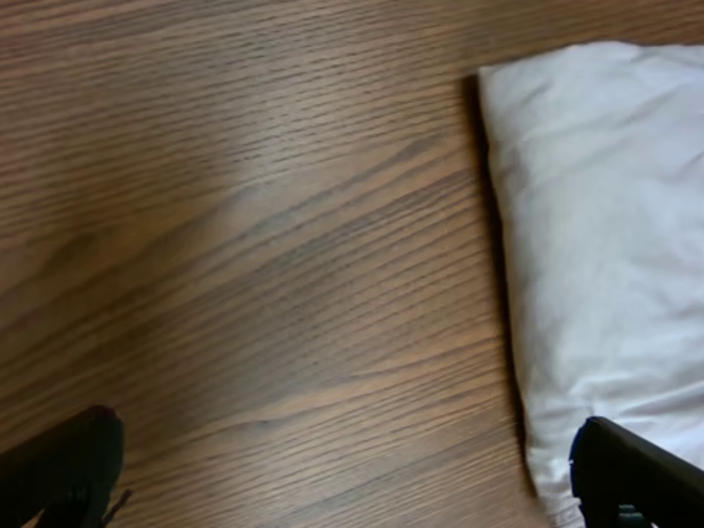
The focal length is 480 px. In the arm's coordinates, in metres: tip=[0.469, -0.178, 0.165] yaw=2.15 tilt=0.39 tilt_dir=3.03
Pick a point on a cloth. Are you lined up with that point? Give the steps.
Cloth: pixel (653, 163)
Where the gripper would land: (269, 279)
Offset right in the image ≈ 0.248 m
Offset up in the image ≈ 0.068 m
Image right, in the arm's axes = (cos(yaw), sin(yaw)) = (cos(2.15), sin(2.15)) = (-0.547, 0.837)
Image up, in the arm's axes = (-sin(yaw), cos(yaw)) = (-0.837, -0.547)
Move = offset right × image right + offset up × image up = 0.248 × (-0.547, 0.837) + 0.068 × (-0.837, -0.547) = (-0.193, 0.170) m
Target = tip + move = (0.469, -0.178) + (-0.193, 0.170) = (0.276, -0.008) m
Distance to move = √((-0.193)² + 0.170²) = 0.257 m
Lined up (within 0.02 m)? 0.257 ≥ 0.02, so no
